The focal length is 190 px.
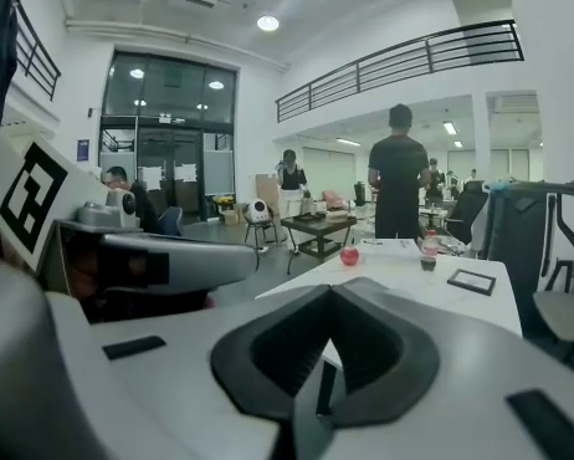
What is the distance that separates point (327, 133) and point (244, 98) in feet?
9.256

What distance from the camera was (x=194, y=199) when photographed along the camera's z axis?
17.604 feet

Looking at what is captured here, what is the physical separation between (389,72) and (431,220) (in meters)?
2.846

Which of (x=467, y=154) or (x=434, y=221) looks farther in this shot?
(x=467, y=154)

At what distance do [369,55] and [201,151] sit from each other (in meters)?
4.962

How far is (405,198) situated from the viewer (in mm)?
1293

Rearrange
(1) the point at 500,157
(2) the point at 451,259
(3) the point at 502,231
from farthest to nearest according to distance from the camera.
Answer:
1. (1) the point at 500,157
2. (3) the point at 502,231
3. (2) the point at 451,259

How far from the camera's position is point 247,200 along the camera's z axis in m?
5.952

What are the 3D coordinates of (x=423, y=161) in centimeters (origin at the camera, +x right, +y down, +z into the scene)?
(106.0, -52.5, 116.7)

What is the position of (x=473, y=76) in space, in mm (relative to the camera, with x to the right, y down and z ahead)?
(2471, -2053, 1226)

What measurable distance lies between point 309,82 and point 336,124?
60.68 inches

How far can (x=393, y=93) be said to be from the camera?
93.14 inches

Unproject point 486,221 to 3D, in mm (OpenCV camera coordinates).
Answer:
(2205, 5, 1402)

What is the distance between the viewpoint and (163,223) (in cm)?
223.4

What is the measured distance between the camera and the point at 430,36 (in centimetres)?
150.1

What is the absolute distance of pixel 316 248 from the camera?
7.018 feet

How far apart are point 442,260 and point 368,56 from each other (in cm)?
420.1

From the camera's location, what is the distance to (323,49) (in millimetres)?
3507

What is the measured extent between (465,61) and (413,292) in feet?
11.520

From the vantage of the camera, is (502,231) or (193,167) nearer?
(502,231)

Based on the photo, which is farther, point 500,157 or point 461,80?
point 500,157

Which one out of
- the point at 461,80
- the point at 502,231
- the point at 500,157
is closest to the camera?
the point at 502,231

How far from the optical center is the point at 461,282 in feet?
1.476
